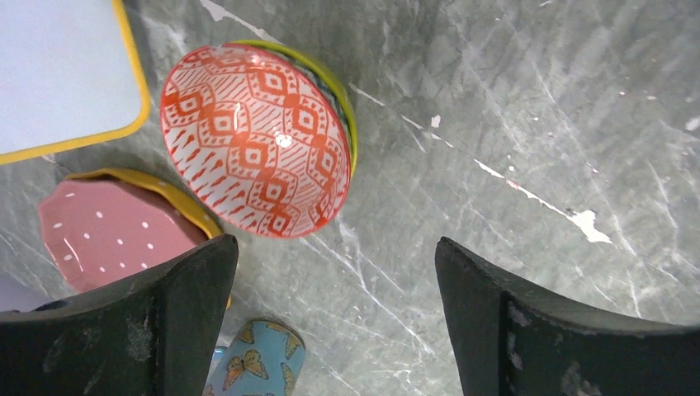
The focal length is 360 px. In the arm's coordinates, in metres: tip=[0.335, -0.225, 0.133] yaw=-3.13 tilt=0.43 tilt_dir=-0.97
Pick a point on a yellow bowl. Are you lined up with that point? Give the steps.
Yellow bowl: pixel (305, 58)
Where the gripper would land: (384, 139)
Error right in the image ≈ -0.035 m
Error up in the image ≈ 0.060 m
Image right, in the arm's axes = (cos(yaw), sin(yaw)) = (cos(-3.13), sin(-3.13)) = (-1.000, -0.012)
Image up, in the arm's axes = (-sin(yaw), cos(yaw)) = (0.012, -1.000)
Move = error right * image right + error up * image up = -0.035 * (-1.000, -0.012) + 0.060 * (0.012, -1.000) = (0.036, -0.060) m
New position = tip + move = (0.335, -0.225) + (0.036, -0.060) = (0.371, -0.285) m
Distance to move = sqrt(0.036^2 + (-0.060)^2) = 0.070 m
Lined up (within 0.02 m)? 0.070 >= 0.02, so no
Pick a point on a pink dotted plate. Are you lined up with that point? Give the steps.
Pink dotted plate: pixel (115, 230)
Where the gripper would land: (384, 139)
Error right in the image ≈ -0.252 m
Error up in the image ≈ -0.109 m
Image right, in the arm's axes = (cos(yaw), sin(yaw)) = (cos(-3.13), sin(-3.13)) = (-1.000, -0.012)
Image up, in the arm's axes = (-sin(yaw), cos(yaw)) = (0.012, -1.000)
Move = error right * image right + error up * image up = -0.252 * (-1.000, -0.012) + (-0.109) * (0.012, -1.000) = (0.251, 0.112) m
New position = tip + move = (0.335, -0.225) + (0.251, 0.112) = (0.586, -0.113) m
Distance to move = sqrt(0.251^2 + 0.112^2) = 0.275 m
Lined up (within 0.02 m)? 0.275 >= 0.02, so no
